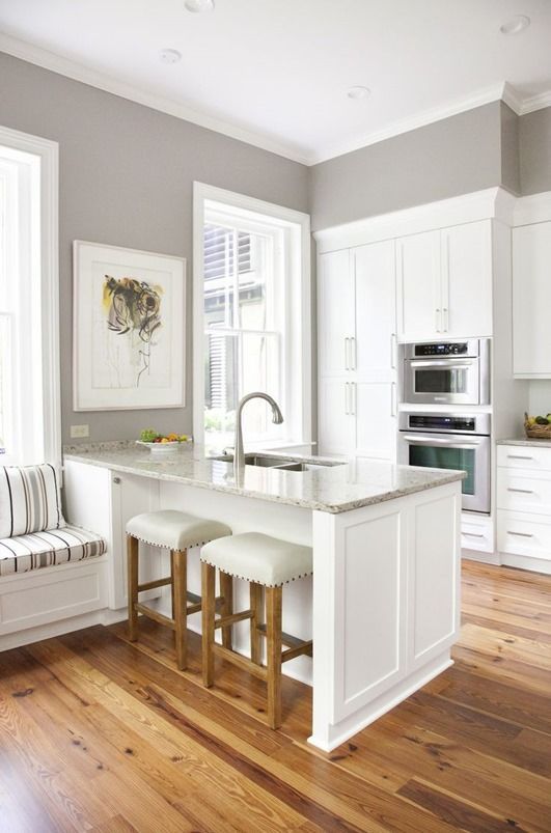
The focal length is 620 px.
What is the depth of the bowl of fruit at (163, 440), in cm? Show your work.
Endpoints: (136, 439), (187, 445)
Actual span ≈ 30.0 cm
Span in pixels = sqrt((187 - 136)^2 + (445 - 439)^2) = 51 px
Distance = focal length * actual span / span in pixels = 620 * 30.0 / 51 = 364.7 cm
